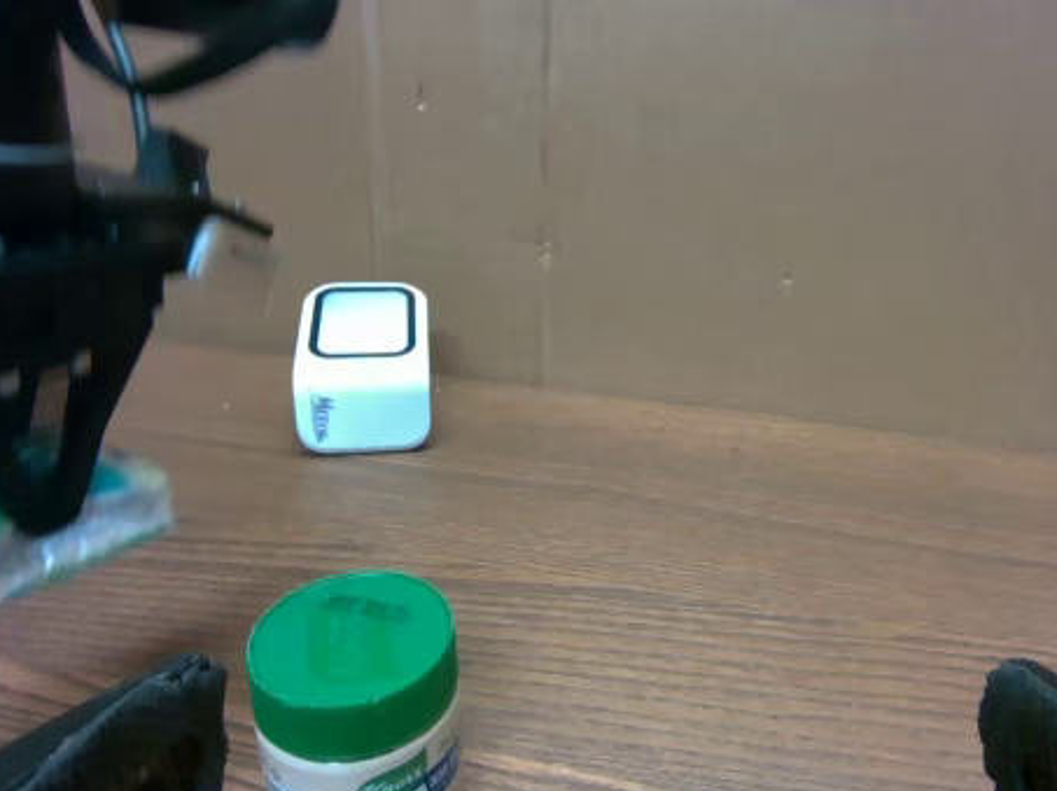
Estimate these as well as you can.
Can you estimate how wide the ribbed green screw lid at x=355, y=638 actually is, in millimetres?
63 millimetres
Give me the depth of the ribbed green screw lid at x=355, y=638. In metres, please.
0.247 metres
